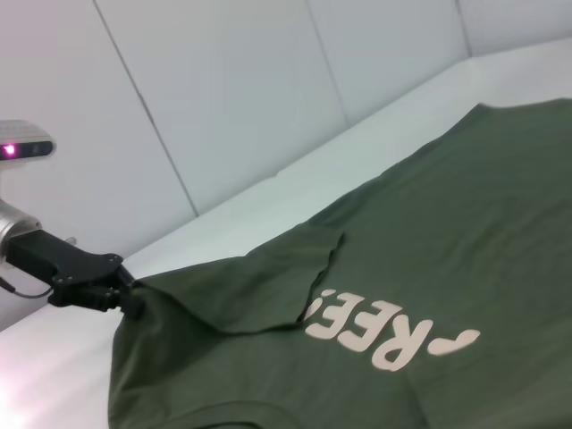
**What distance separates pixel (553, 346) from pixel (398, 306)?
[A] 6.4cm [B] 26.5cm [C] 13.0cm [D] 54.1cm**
[C]

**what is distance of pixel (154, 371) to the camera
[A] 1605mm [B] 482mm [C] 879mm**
[B]

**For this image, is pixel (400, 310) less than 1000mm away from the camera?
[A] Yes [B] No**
[A]

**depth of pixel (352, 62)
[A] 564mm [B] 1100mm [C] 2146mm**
[B]

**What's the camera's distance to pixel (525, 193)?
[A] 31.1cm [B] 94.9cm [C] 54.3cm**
[C]

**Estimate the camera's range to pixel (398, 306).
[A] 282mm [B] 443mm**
[B]

